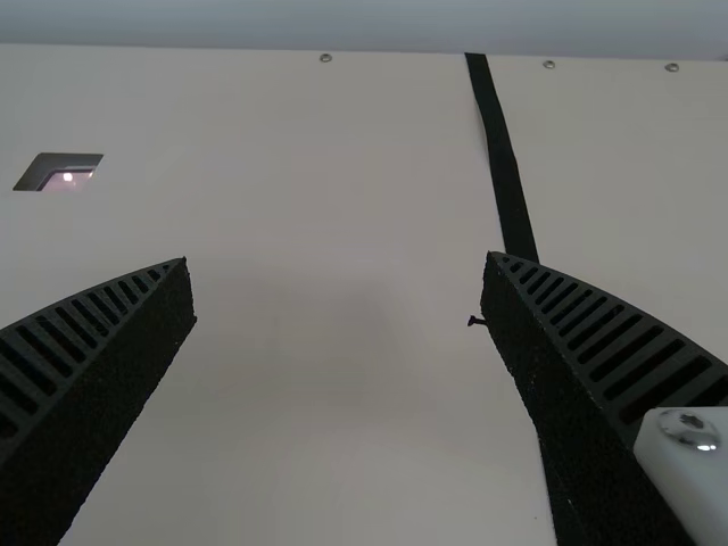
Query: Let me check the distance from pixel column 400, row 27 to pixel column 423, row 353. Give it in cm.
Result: About 42.6 centimetres.
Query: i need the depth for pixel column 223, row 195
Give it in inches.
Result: About 14.9 inches.
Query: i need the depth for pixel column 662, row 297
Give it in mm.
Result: About 318 millimetres.
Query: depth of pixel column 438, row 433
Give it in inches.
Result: About 10.3 inches.
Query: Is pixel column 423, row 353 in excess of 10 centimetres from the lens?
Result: Yes.
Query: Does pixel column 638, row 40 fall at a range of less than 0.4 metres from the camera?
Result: No.
